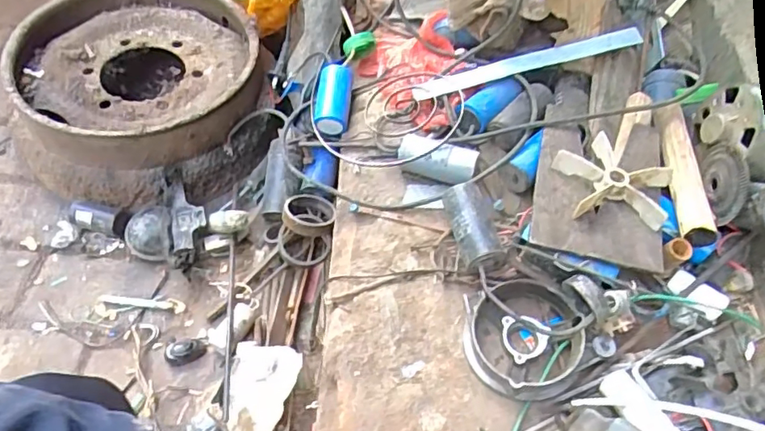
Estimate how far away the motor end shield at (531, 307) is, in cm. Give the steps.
Opposite edges: (461, 339), (585, 339)
Real size ≈ 13.6 cm
Apparent size = 585 - 461 = 124 px
Focal length ≈ 560 px
Depth = focal length × real size / apparent size = 560 × 13.6 / 124 = 61.4 cm
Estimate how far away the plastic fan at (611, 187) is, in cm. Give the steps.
Opposite edges: (552, 168), (670, 168)
Real size ≈ 14.0 cm
Apparent size = 670 - 552 = 118 px
Depth = focal length × real size / apparent size = 560 × 14.0 / 118 = 66.4 cm
